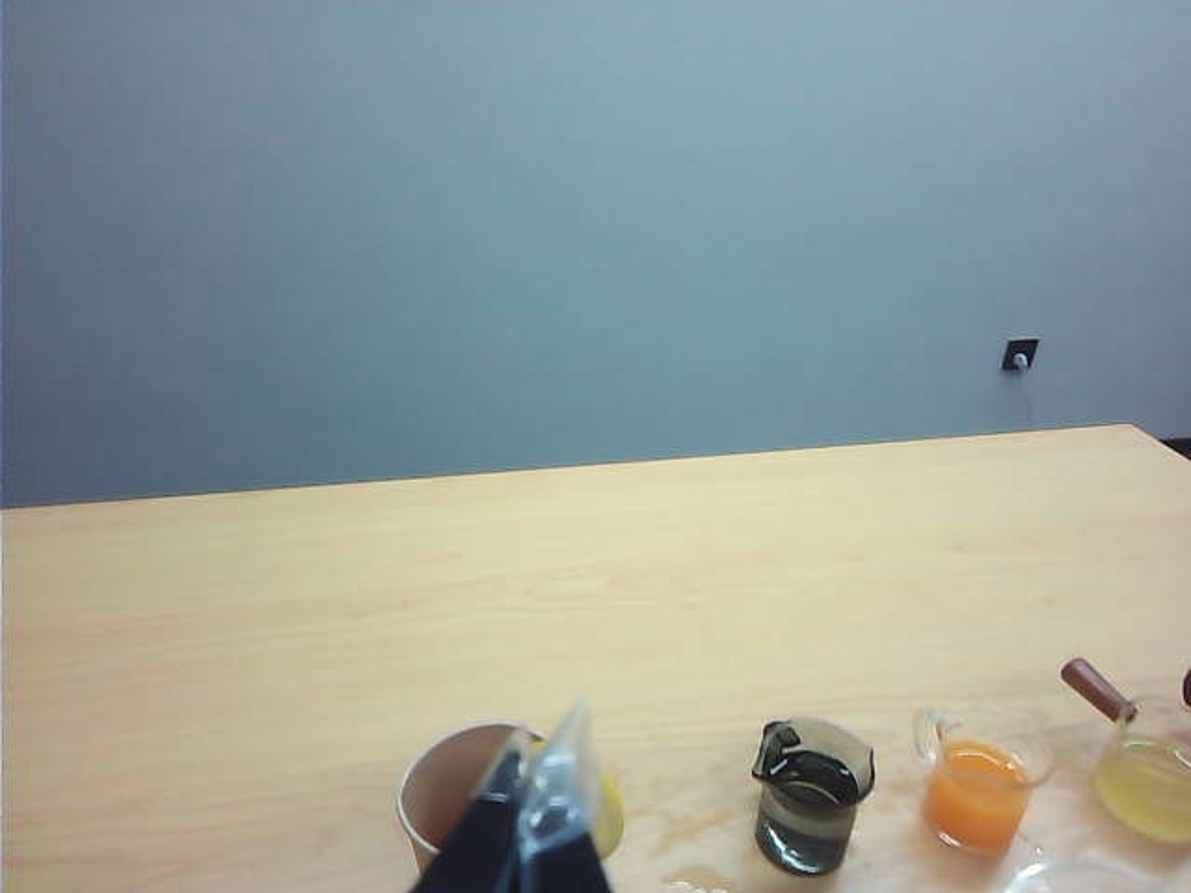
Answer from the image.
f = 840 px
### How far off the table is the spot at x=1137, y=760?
About 2.5cm.

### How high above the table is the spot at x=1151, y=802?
About 1.5cm.

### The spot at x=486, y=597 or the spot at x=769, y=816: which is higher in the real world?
The spot at x=769, y=816.

